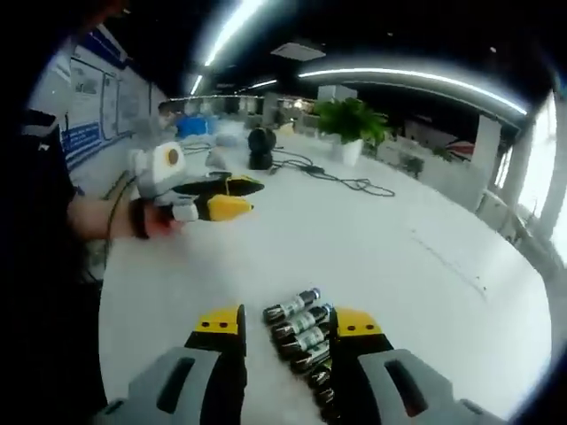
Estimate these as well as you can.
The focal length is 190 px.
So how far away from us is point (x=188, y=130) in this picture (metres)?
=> 1.040 m
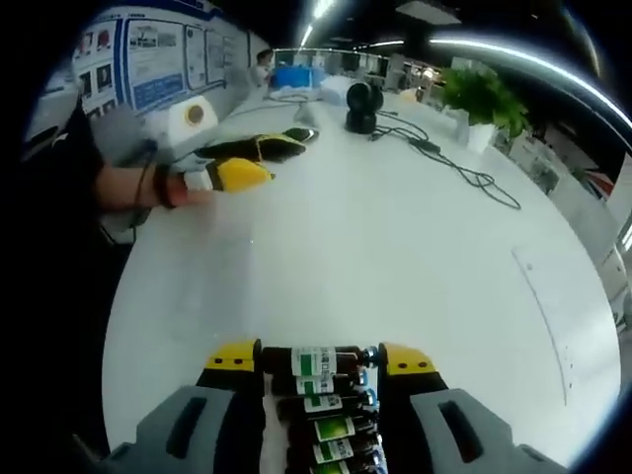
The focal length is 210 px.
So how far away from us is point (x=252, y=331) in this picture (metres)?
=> 0.159 m
